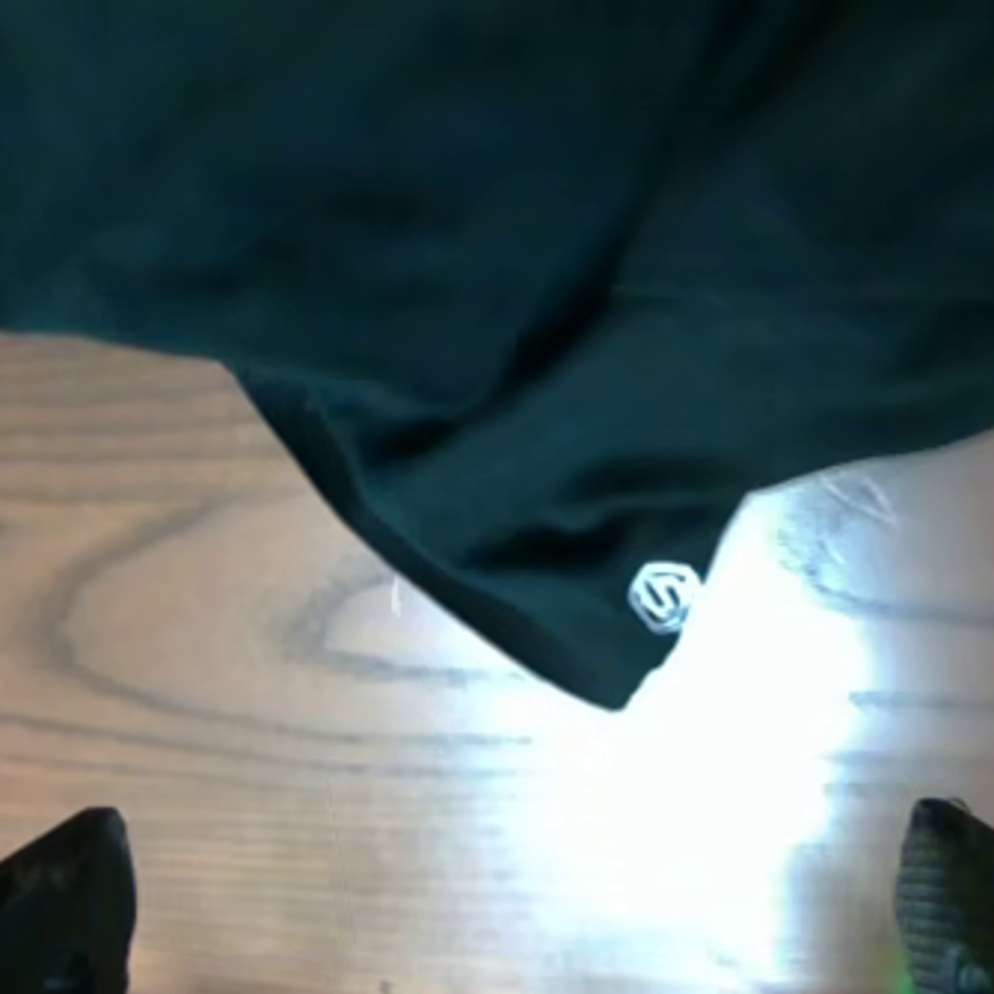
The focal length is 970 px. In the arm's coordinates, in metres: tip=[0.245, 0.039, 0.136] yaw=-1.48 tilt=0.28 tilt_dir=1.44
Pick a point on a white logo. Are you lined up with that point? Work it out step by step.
White logo: pixel (666, 588)
Where the gripper would land: (675, 476)
Offset right in the picture ≈ -0.001 m
Offset up in the picture ≈ -0.029 m
Picture right, in the arm's axes = (cos(yaw), sin(yaw)) = (cos(-1.48), sin(-1.48)) = (0.091, -0.996)
Picture up, in the arm's axes = (-sin(yaw), cos(yaw)) = (0.996, 0.091)
Move = offset right × picture right + offset up × picture up = -0.001 × (0.091, -0.996) + (-0.029) × (0.996, 0.091) = (-0.029, -0.002) m
Target = tip + move = (0.245, 0.039) + (-0.029, -0.002) = (0.216, 0.037) m
Distance to move = √((-0.029)² + (-0.002)²) = 0.029 m
Lined up (within 0.02 m)? 0.029 ≥ 0.02, so no
